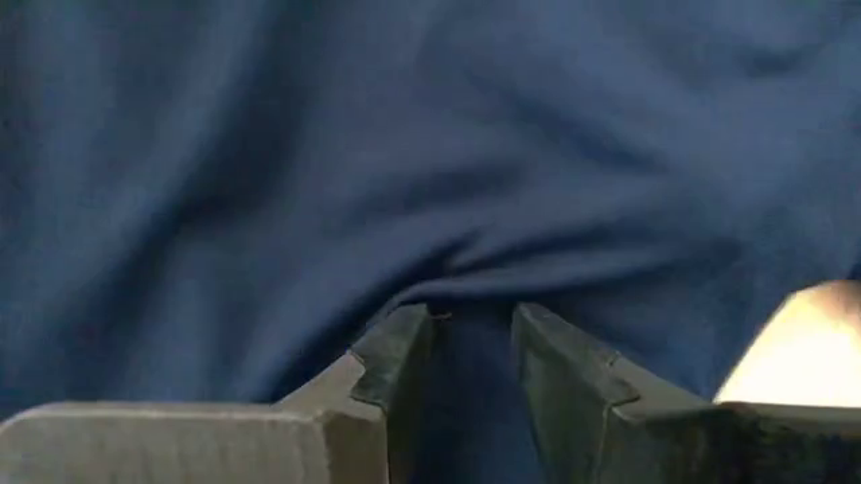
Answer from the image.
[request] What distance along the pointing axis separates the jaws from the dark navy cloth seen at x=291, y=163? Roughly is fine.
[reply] ~0.01 metres
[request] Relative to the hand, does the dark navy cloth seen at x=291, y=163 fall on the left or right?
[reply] left
